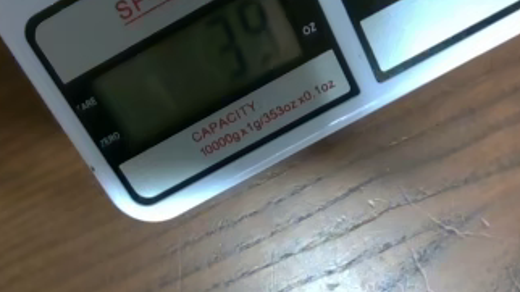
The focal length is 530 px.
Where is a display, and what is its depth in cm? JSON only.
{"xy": [175, 81], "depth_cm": 13.5}
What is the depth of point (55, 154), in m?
0.16
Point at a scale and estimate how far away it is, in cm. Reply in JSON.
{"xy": [215, 25], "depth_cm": 13.2}
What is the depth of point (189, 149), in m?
0.14
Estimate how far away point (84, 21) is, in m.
0.13
